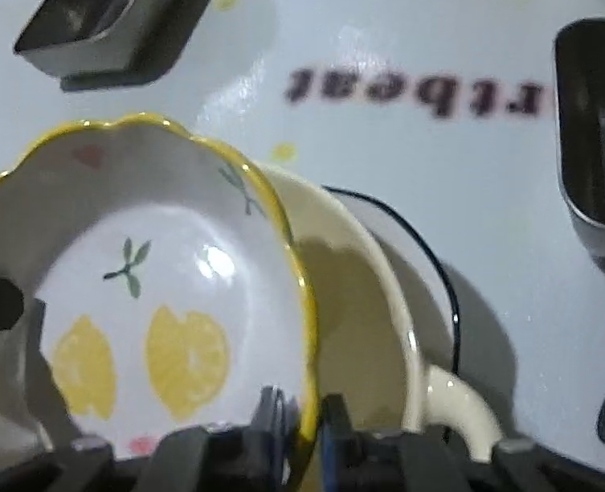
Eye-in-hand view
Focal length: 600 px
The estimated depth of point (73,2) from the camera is 0.450 metres.
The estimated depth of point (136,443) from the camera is 0.205 metres.
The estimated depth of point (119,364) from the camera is 0.216 metres.
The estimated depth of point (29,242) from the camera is 0.222 metres.
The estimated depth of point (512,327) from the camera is 0.251 metres.
